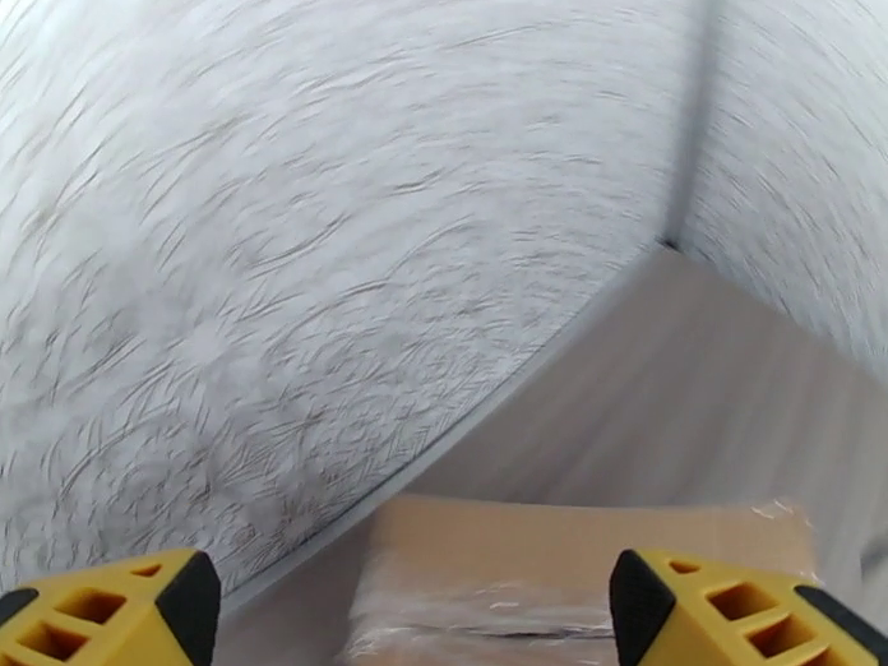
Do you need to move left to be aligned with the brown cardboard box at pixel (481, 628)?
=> nope
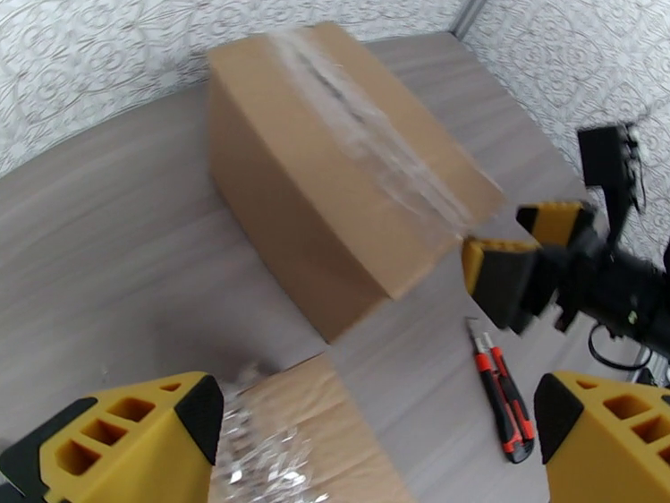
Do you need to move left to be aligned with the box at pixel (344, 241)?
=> yep
